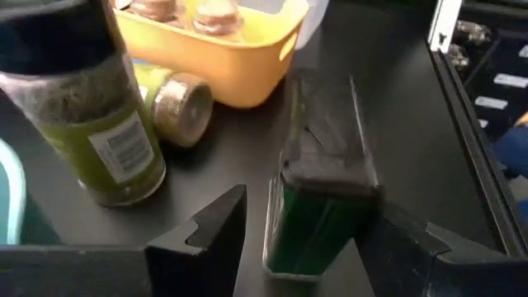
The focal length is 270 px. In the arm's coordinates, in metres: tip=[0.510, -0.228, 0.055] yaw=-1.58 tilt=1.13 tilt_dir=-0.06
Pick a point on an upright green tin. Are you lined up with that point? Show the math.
Upright green tin: pixel (318, 205)
Going straight down, the gripper lands at: (291, 198)
Offset right in the picture: about 0.002 m
Offset up in the picture: about -0.020 m
Picture right, in the arm's axes = (cos(yaw), sin(yaw)) = (cos(-1.58), sin(-1.58)) = (-0.009, -1.000)
Picture up, in the arm's axes = (-sin(yaw), cos(yaw)) = (1.000, -0.009)
Move = offset right * picture right + offset up * picture up = 0.002 * (-0.009, -1.000) + (-0.020) * (1.000, -0.009) = (-0.020, -0.002) m
Goal = tip + move = (0.510, -0.228) + (-0.020, -0.002) = (0.490, -0.230) m
Distance to move = sqrt((-0.020)^2 + (-0.002)^2) = 0.02010 m
Lined up (within 0.02 m)? 0.02010 >= 0.02, so no
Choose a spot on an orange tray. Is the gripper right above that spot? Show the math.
Orange tray: pixel (239, 57)
Going straight down, the gripper lands at: (291, 198)
Offset right in the picture: about -0.029 m
Offset up in the picture: about 0.098 m
Picture right, in the arm's axes = (cos(yaw), sin(yaw)) = (cos(-1.58), sin(-1.58)) = (-0.009, -1.000)
Picture up, in the arm's axes = (-sin(yaw), cos(yaw)) = (1.000, -0.009)
Move = offset right * picture right + offset up * picture up = -0.029 * (-0.009, -1.000) + 0.098 * (1.000, -0.009) = (0.098, 0.028) m
Goal = tip + move = (0.510, -0.228) + (0.098, 0.028) = (0.608, -0.200) m
Distance to move = sqrt(0.098^2 + 0.028^2) = 0.102 m
Lined up (within 0.02 m)? 0.102 >= 0.02, so no
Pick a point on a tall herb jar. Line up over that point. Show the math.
Tall herb jar: pixel (87, 115)
Going straight down, the gripper lands at: (291, 198)
Offset right in the picture: about -0.082 m
Offset up in the picture: about 0.018 m
Picture right, in the arm's axes = (cos(yaw), sin(yaw)) = (cos(-1.58), sin(-1.58)) = (-0.009, -1.000)
Picture up, in the arm's axes = (-sin(yaw), cos(yaw)) = (1.000, -0.009)
Move = offset right * picture right + offset up * picture up = -0.082 * (-0.009, -1.000) + 0.018 * (1.000, -0.009) = (0.019, 0.082) m
Goal = tip + move = (0.510, -0.228) + (0.019, 0.082) = (0.529, -0.146) m
Distance to move = sqrt(0.019^2 + 0.082^2) = 0.084 m
Already lined up (within 0.02 m)? 0.084 >= 0.02, so no
